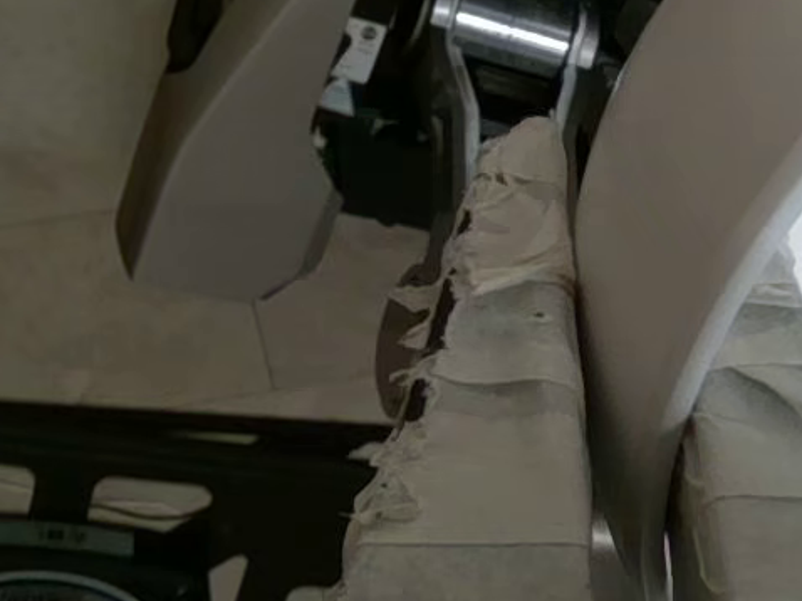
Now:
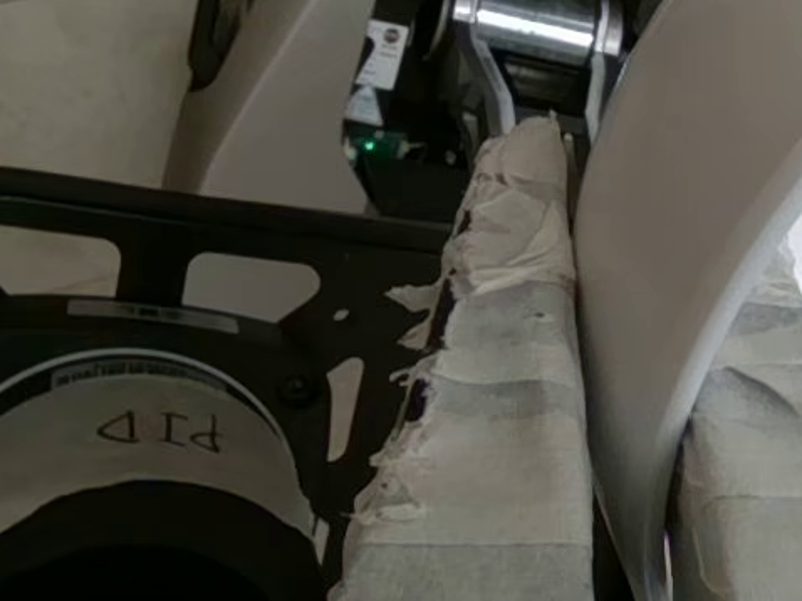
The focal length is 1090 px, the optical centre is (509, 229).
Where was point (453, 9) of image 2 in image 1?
[432, 12]
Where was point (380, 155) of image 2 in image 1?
[353, 128]
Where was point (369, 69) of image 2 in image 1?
[345, 63]
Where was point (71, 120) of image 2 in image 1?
[54, 66]
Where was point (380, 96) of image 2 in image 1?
[353, 88]
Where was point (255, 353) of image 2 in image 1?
[150, 561]
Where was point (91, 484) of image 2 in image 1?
out of view
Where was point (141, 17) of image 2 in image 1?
out of view
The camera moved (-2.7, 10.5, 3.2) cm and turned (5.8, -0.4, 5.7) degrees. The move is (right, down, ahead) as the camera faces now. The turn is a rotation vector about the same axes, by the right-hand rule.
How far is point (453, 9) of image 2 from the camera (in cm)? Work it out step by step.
Match in image 1: (432, 12)
Lens distortion: small
With the camera's turn undone = (432, 12) rotated by (-5.8, 0.4, -5.7) degrees = (425, 133)
Shift in y = 133 - 9 = 124 px
Pixels from centre = 133 - 229 = -96 px
Depth = (focal length · move down - pixels from centre · move ahead) / shift = (1090 · 10.5 - (-96) · 3.2) / 124 = (11445 - (-307.2)) / 124 = 11752.2 / 124 = 94.8 cm
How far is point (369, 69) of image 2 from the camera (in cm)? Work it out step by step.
Match in image 1: (345, 63)
Lens distortion: small
With the camera's turn undone = (345, 63) rotated by (-5.8, 0.4, -5.7) degrees = (344, 191)
Shift in y = 191 - 69 = 122 px
Pixels from centre = 191 - 229 = -38 px
Depth = (focal length · move down - pixels from centre · move ahead) / shift = (1090 · 10.5 - (-38) · 3.2) / 122 = (11445 - (-121.6)) / 122 = 11566.6 / 122 = 94.8 cm
